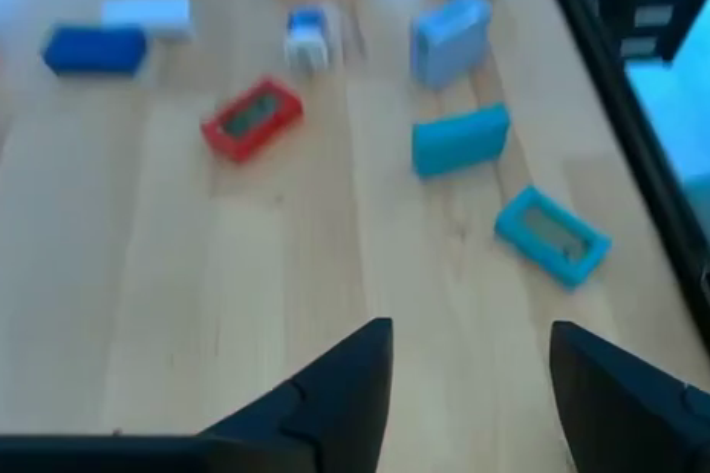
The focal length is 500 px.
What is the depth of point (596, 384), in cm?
8.2
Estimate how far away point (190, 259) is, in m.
0.298
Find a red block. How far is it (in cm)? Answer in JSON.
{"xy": [263, 110], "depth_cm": 34.0}
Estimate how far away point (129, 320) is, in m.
0.277
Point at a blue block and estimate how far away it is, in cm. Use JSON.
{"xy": [458, 141], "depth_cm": 31.4}
